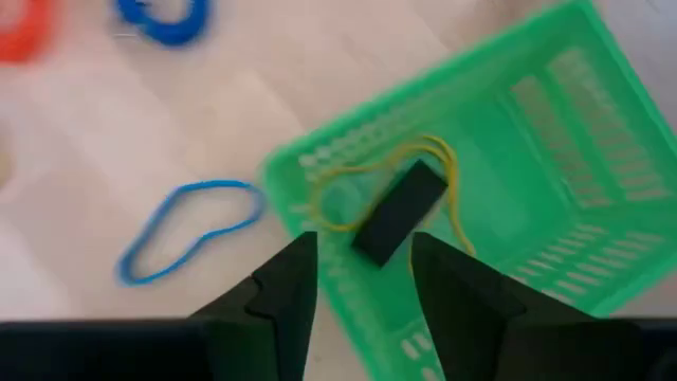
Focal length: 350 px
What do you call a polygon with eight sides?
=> An octagon
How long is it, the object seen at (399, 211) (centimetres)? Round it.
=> 6 centimeters
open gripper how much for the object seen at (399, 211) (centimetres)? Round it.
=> 2 centimeters
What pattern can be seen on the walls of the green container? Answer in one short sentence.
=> Its walls have rows of narrow slots.
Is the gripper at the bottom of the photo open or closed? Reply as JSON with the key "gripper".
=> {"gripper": "open"}
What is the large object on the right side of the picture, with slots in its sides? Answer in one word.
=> Basket
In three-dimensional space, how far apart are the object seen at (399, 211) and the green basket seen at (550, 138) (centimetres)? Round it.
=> 9 centimeters
